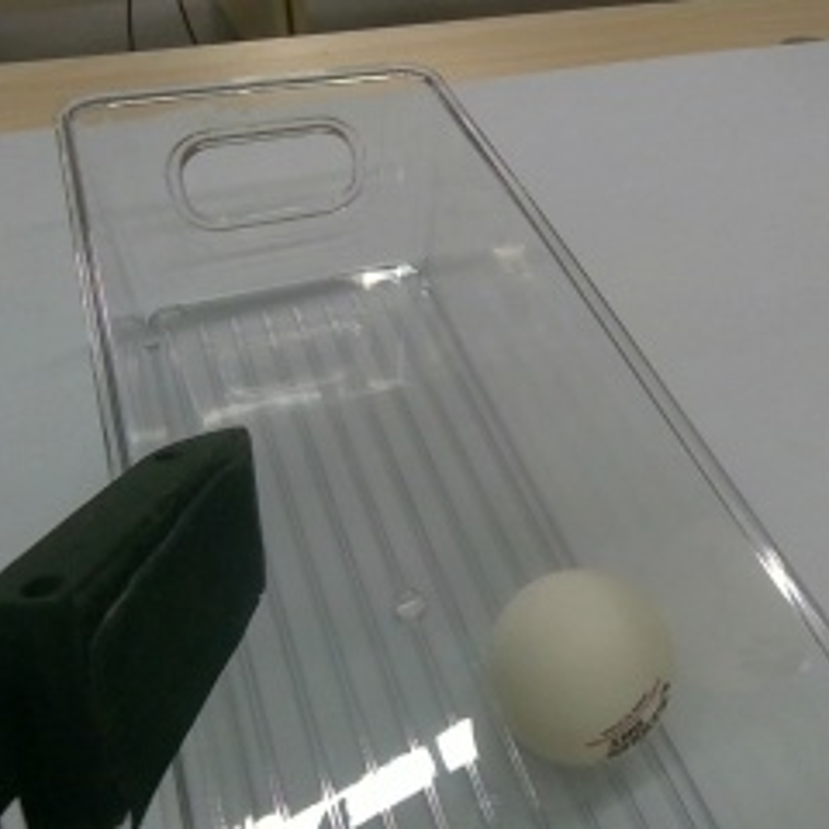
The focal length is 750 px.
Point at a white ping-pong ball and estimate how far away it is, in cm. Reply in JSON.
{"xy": [578, 668], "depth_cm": 14.7}
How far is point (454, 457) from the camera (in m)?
0.222
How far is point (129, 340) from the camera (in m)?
0.233
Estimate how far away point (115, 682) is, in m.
0.064
